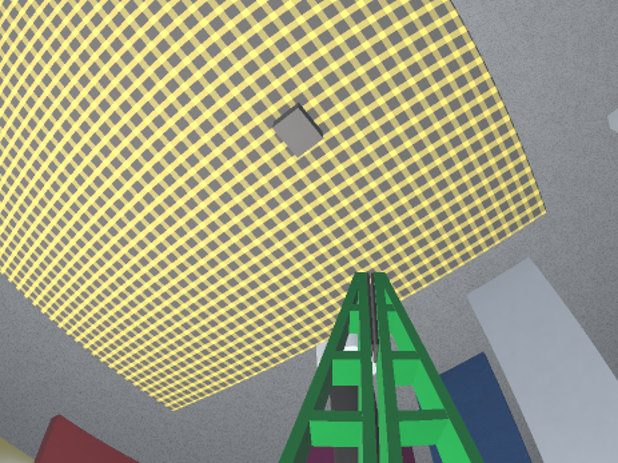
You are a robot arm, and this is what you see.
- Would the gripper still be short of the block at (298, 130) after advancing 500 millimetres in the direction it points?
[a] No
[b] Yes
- [a]
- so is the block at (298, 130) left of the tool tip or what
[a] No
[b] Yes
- [b]
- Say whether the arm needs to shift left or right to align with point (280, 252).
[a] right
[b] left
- [b]
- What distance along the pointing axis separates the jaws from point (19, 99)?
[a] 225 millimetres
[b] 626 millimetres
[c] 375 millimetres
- [a]
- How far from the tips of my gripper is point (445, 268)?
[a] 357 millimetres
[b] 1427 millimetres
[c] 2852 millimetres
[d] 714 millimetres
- [a]
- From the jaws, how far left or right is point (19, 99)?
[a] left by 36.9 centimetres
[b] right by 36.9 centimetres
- [a]
